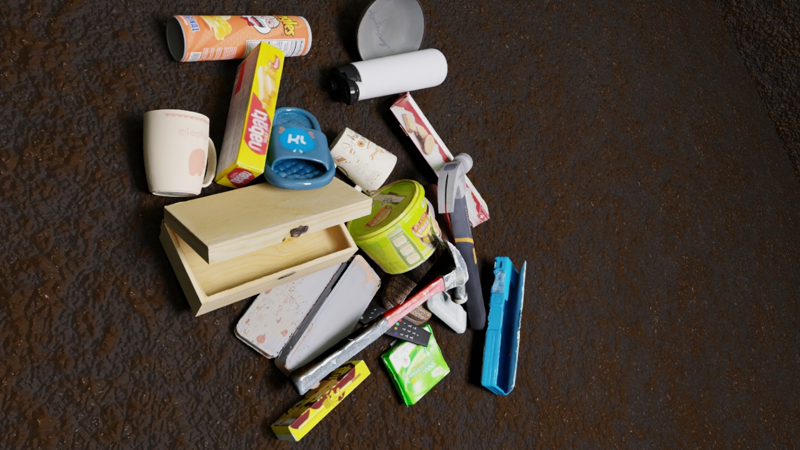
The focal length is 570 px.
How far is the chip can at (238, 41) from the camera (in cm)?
87.3
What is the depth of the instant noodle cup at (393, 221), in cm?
92.9
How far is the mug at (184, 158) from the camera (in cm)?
77.4
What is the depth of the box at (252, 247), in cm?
78.7
